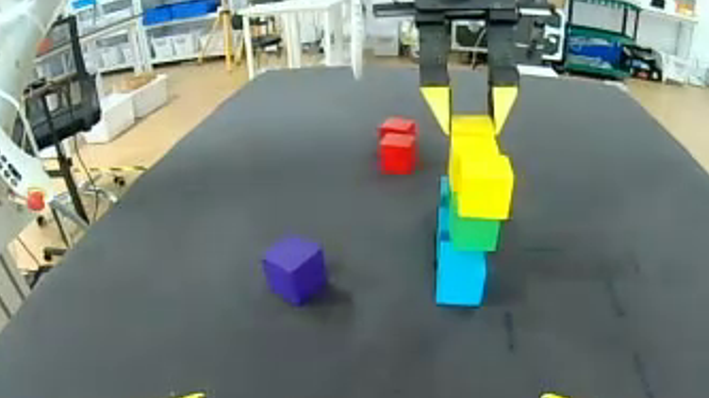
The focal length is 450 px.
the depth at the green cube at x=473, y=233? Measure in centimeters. Roughly 27.1 centimeters.
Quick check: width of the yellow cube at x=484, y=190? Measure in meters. Close to 0.035 meters.
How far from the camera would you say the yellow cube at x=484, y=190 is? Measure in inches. 10.1 inches from the camera.
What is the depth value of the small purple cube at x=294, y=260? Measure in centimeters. 28.4 centimeters or so.
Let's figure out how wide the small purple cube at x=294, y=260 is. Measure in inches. Looks like 1.7 inches.
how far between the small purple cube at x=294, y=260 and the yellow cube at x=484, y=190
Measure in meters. About 0.126 meters, straight-line.
